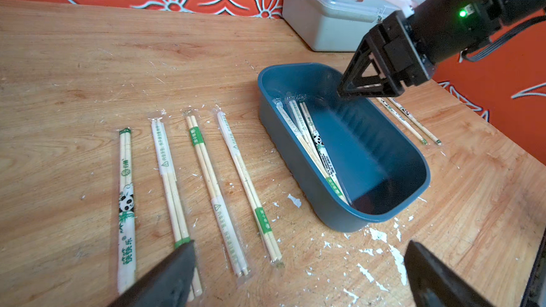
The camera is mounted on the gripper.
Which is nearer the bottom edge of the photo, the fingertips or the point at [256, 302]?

The point at [256, 302]

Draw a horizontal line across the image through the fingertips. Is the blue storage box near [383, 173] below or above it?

Above

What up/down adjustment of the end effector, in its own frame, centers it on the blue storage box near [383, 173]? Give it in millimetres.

Down 106 mm

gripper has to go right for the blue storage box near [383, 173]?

Yes

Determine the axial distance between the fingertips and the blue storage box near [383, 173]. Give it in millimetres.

197 mm

